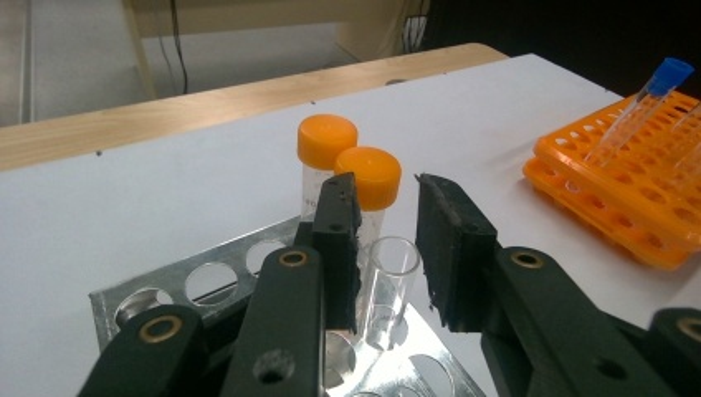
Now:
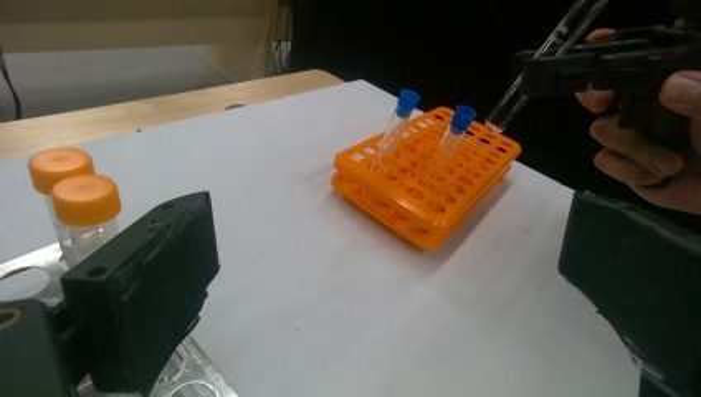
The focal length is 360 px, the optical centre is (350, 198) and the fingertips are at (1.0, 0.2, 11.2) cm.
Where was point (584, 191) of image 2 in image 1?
out of view
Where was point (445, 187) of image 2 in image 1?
[687, 191]
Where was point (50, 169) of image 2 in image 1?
[323, 139]
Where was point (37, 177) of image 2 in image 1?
[307, 147]
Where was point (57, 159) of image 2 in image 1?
[325, 128]
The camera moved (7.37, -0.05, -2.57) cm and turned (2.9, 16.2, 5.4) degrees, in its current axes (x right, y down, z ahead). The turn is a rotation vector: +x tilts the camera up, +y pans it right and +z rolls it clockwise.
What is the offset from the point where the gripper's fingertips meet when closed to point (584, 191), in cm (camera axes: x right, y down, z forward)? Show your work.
Match in image 1: out of view, so can't triangulate
Depth ≈ 8.8 cm
Right of the camera = (x − centre x) × depth ÷ focal length = (584 − 350) × 8.8 ÷ 360 = 5.7 cm
Down from the camera = (y − centre y) × depth ÷ focal length = (191 − 198) × 8.8 ÷ 360 = -0.2 cm
Offset = (right, down, depth) − fingertips = (5.7, -0.2, 8.8) − (1.0, 0.2, 11.2) = (4.7, -0.4, -2.4) cm
Would closing now pinch that exact spot? maybe
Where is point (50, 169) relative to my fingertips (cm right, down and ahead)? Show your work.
Match in image 1: (323, 139)
Lens distortion: small
Corrected for the turn = (323, 139) rotated by (-2.9, -16.2, -5.4) degrees = (211, 162)
Disparity in x = 211 − 50 = 161 px
Pixels from centre = 211 − 350 = -139 px
Depth = (focal length × move right − pixels from centre × move ahead) ÷ disparity = (360 × 7.37 − (-139) × (-2.57)) ÷ 161 = (2653.2 − 357.23) ÷ 161 = 2295.97 ÷ 161 = 14.3 cm
Right of the camera ≈ -12.1 cm
Down from the camera ≈ -1.2 cm
Offset = (right, down, depth) − fingertips = (-12.1, -1.2, 14.3) − (1.0, 0.2, 11.2) = (-13.1, -1.4, 3.1) cm
Would closing now pinch that exact spot? no
